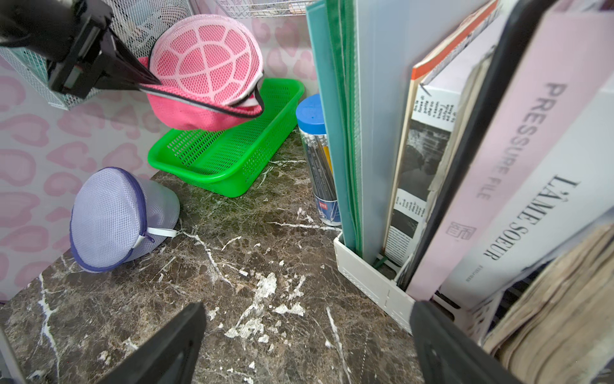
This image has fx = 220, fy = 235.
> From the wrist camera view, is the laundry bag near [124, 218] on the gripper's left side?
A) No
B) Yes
B
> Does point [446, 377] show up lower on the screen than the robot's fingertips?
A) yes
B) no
A
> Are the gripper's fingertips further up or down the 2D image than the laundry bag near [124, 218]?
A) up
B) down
B
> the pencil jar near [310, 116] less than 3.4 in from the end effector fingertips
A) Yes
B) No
B
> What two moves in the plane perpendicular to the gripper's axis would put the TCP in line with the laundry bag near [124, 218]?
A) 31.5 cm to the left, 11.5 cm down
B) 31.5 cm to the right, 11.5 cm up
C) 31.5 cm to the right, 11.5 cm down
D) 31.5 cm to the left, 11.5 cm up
A
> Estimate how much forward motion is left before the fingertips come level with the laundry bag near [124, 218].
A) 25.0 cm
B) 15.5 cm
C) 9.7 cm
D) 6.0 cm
A
